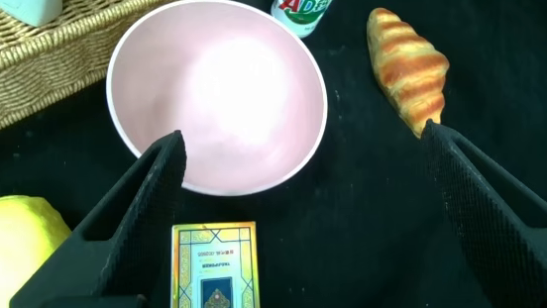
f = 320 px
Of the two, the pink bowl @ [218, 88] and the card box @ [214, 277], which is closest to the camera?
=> the card box
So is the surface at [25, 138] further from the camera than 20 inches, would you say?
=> no
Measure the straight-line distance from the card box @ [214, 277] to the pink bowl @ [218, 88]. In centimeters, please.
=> approximately 15.3 centimeters
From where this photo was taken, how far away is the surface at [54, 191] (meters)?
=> approximately 0.228 meters
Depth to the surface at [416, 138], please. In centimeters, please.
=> approximately 34.1 centimeters
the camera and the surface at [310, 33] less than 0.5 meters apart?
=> yes
